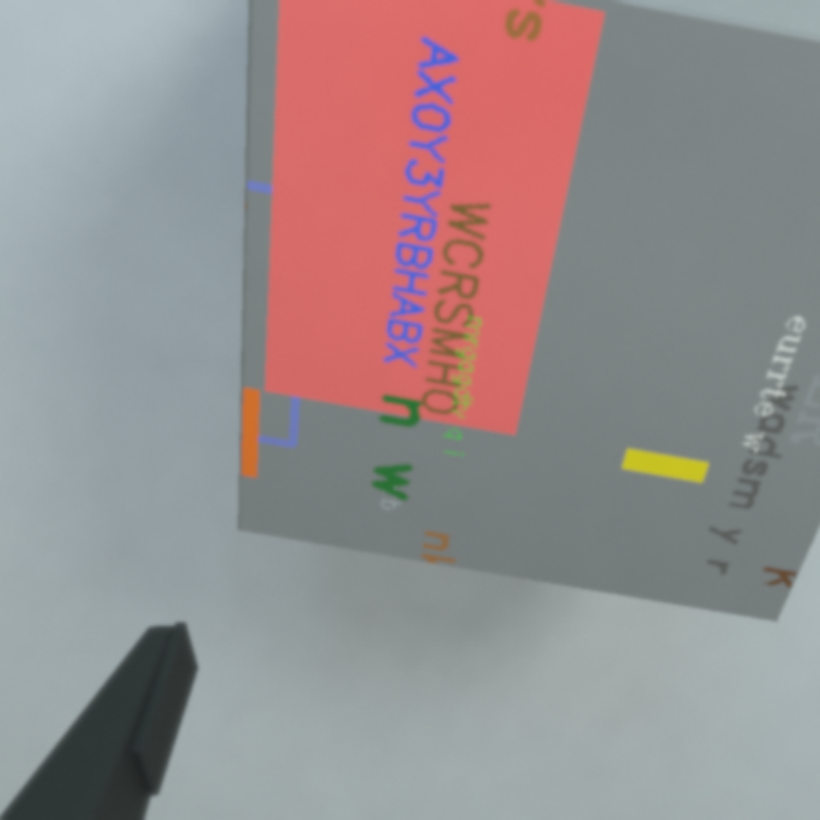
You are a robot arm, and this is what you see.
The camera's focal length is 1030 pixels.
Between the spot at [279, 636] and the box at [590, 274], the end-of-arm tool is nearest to the box.
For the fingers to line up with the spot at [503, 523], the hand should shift 0.003 meters left.
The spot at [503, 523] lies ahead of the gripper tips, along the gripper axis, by 0.080 meters.
